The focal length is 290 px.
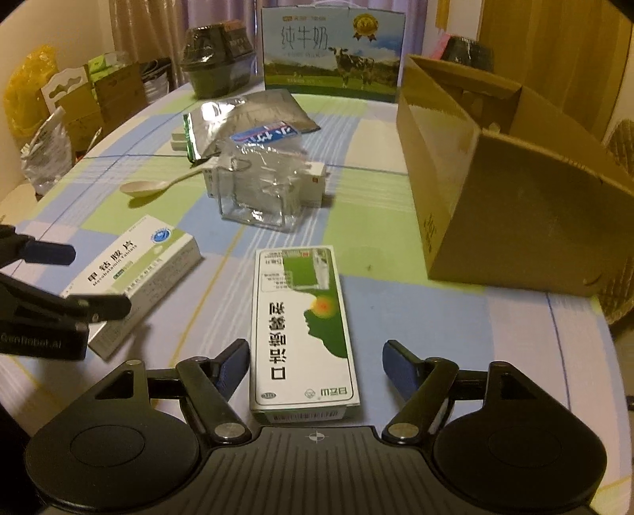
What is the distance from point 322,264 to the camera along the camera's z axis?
19.5 cm

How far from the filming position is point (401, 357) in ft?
0.374

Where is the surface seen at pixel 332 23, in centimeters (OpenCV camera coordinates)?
(3.0, -46.5, 40.4)

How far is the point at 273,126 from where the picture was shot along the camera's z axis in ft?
1.149

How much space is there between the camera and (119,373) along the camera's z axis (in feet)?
0.242

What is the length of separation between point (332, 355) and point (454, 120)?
0.564ft

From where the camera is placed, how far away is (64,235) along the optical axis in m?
0.267

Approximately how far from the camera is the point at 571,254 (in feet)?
0.594

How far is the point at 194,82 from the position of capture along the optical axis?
49.8cm

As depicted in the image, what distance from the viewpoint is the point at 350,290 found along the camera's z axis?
0.738ft

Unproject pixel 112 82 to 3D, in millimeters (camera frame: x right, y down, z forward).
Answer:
(-862, -813, 835)

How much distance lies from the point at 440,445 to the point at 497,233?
18.2 centimetres

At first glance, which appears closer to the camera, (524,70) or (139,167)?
(139,167)

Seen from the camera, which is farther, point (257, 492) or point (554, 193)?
point (554, 193)

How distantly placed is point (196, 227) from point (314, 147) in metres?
0.199

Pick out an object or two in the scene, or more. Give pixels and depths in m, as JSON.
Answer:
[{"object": "long green-and-white spray box", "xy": [302, 328], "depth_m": 0.149}, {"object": "open brown cardboard box", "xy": [511, 189], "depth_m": 0.155}]

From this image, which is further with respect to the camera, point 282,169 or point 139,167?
point 139,167

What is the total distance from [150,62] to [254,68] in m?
1.052
